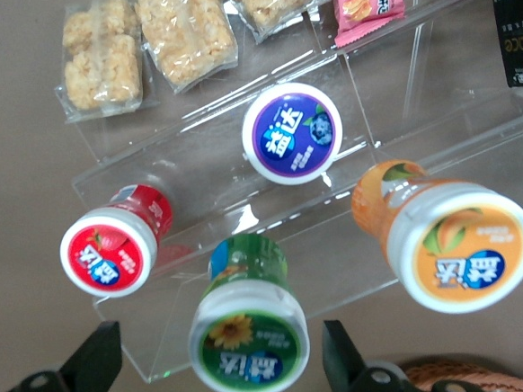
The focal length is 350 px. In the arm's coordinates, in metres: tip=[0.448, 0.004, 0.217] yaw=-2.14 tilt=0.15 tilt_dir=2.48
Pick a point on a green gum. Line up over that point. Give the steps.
Green gum: at (249, 334)
Going straight down, the gripper lands at: (224, 324)
Gap right in the picture ≈ 0.011 m
Gap up in the picture ≈ -0.002 m
Picture right, in the arm's axes = (cos(yaw), sin(yaw)) = (cos(-2.14), sin(-2.14)) = (-0.539, -0.842)
Picture up, in the arm's axes = (-sin(yaw), cos(yaw)) = (0.842, -0.539)
Move = gap right * picture right + gap up * picture up = 0.011 * (-0.539, -0.842) + (-0.002) * (0.842, -0.539) = (-0.008, -0.008) m
Target = tip + move = (0.448, 0.004) + (-0.008, -0.008) = (0.440, -0.004) m
Length of the move = sqrt((-0.008)^2 + (-0.008)^2) = 0.011 m
Lined up before moving (within 0.02 m)? 0.011 < 0.02, so yes
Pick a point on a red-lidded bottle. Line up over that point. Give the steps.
Red-lidded bottle: at (112, 250)
Going straight down, the gripper lands at: (224, 324)
Gap right in the picture ≈ -0.071 m
Gap up in the picture ≈ 0.011 m
Picture right, in the arm's axes = (cos(yaw), sin(yaw)) = (cos(-2.14), sin(-2.14)) = (-0.539, -0.842)
Picture up, in the arm's axes = (-sin(yaw), cos(yaw)) = (0.842, -0.539)
Move = gap right * picture right + gap up * picture up = -0.071 * (-0.539, -0.842) + 0.011 * (0.842, -0.539) = (0.048, 0.054) m
Target = tip + move = (0.448, 0.004) + (0.048, 0.054) = (0.496, 0.058) m
Length of the move = sqrt(0.048^2 + 0.054^2) = 0.072 m
Lined up before moving (within 0.02 m)? 0.072 >= 0.02, so no
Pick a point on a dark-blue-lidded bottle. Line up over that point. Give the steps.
Dark-blue-lidded bottle: at (292, 134)
Going straight down, the gripper lands at: (224, 324)
Gap right in the picture ≈ 0.034 m
Gap up in the picture ≈ 0.078 m
Picture right, in the arm's axes = (cos(yaw), sin(yaw)) = (cos(-2.14), sin(-2.14)) = (-0.539, -0.842)
Picture up, in the arm's axes = (-sin(yaw), cos(yaw)) = (0.842, -0.539)
Move = gap right * picture right + gap up * picture up = 0.034 * (-0.539, -0.842) + 0.078 * (0.842, -0.539) = (0.047, -0.071) m
Target = tip + move = (0.448, 0.004) + (0.047, -0.071) = (0.495, -0.067) m
Length of the move = sqrt(0.047^2 + (-0.071)^2) = 0.085 m
Lined up before moving (within 0.02 m)? 0.085 >= 0.02, so no
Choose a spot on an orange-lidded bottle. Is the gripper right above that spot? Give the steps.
Orange-lidded bottle: at (449, 245)
Going straight down, the gripper lands at: (224, 324)
Gap right in the picture ≈ 0.093 m
Gap up in the picture ≈ 0.037 m
Picture right, in the arm's axes = (cos(yaw), sin(yaw)) = (cos(-2.14), sin(-2.14)) = (-0.539, -0.842)
Picture up, in the arm's axes = (-sin(yaw), cos(yaw)) = (0.842, -0.539)
Move = gap right * picture right + gap up * picture up = 0.093 * (-0.539, -0.842) + 0.037 * (0.842, -0.539) = (-0.019, -0.098) m
Target = tip + move = (0.448, 0.004) + (-0.019, -0.098) = (0.429, -0.094) m
Length of the move = sqrt((-0.019)^2 + (-0.098)^2) = 0.100 m
Lined up (within 0.02 m)? 0.100 >= 0.02, so no
